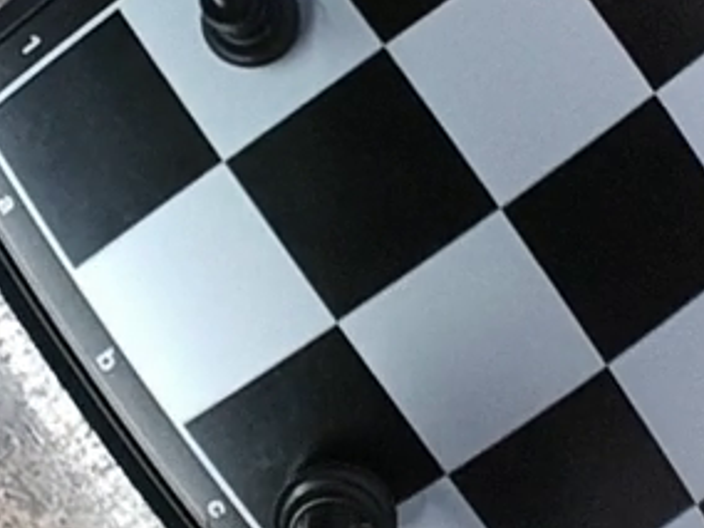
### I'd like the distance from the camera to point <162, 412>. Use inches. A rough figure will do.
6 inches

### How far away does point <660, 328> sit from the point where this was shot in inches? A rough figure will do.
5 inches

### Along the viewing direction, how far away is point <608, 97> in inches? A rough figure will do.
5 inches

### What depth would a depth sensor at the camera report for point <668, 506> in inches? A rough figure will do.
5 inches

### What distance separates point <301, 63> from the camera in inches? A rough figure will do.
5 inches

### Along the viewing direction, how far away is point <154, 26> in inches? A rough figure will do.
5 inches

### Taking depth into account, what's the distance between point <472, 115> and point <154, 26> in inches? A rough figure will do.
2 inches

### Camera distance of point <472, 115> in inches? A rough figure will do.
5 inches

